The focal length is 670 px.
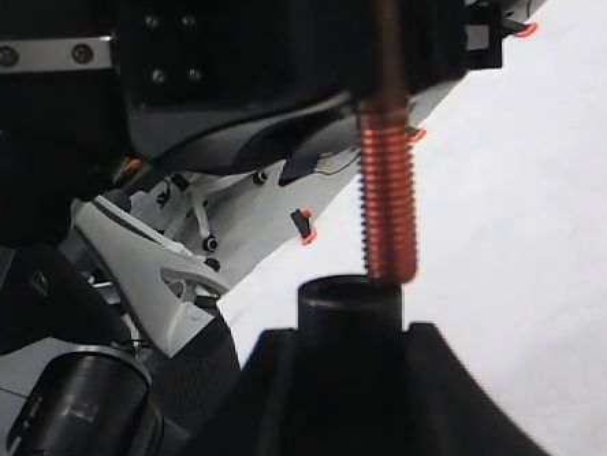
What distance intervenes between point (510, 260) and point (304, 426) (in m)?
0.37

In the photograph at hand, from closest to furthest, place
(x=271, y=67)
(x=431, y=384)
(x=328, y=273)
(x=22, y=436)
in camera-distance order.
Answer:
(x=431, y=384) → (x=271, y=67) → (x=22, y=436) → (x=328, y=273)

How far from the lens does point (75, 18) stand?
0.546 feet

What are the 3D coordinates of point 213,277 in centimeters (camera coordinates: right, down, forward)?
(-15.3, 8.3, 117.6)

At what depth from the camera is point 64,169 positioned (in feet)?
0.64

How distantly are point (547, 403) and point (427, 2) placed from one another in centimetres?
31.5

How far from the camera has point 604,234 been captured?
1.342 ft

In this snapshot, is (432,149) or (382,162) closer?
(382,162)

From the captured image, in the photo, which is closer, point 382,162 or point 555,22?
point 382,162

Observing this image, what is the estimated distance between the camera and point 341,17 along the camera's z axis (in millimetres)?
99

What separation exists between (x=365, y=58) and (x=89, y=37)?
0.09 metres

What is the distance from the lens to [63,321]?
110.0cm

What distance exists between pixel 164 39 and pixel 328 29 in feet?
0.18

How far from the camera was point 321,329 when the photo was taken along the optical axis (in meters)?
0.10

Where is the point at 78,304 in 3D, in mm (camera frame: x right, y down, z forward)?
(-369, 124, 1154)

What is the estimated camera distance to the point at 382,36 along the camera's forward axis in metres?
0.10

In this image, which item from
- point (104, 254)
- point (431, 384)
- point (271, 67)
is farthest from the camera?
point (104, 254)

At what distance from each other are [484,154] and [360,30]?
0.48 metres

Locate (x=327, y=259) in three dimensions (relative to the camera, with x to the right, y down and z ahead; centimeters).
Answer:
(2.2, 2.9, 62.5)

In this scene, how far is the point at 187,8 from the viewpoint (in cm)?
14.4

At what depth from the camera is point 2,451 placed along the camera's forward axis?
389 millimetres
